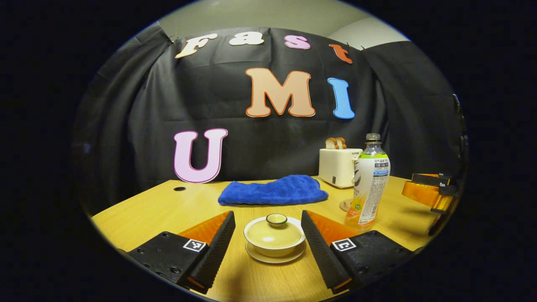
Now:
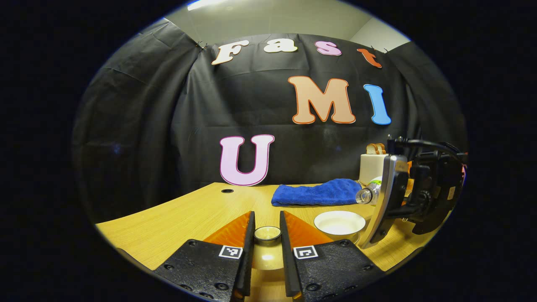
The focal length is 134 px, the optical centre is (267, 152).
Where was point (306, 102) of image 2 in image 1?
[262, 94]
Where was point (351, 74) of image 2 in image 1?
[316, 67]
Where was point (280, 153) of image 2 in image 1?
[234, 148]
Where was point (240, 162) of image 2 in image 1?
[193, 158]
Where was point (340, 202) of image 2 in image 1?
[292, 202]
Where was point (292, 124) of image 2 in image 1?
[246, 117]
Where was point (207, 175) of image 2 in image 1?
[162, 172]
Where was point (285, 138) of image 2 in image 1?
[239, 132]
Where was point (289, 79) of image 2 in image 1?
[247, 71]
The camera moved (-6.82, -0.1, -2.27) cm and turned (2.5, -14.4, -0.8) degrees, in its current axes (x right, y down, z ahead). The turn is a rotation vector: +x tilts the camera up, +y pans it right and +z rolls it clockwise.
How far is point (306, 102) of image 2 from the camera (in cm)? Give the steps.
In image 1: (262, 94)
Lens distortion: too large to triangulate
Estimated depth ≈ 65.6 cm
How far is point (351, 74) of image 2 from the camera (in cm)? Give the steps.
In image 1: (316, 67)
Lens distortion: too large to triangulate
Estimated depth ≈ 63.2 cm
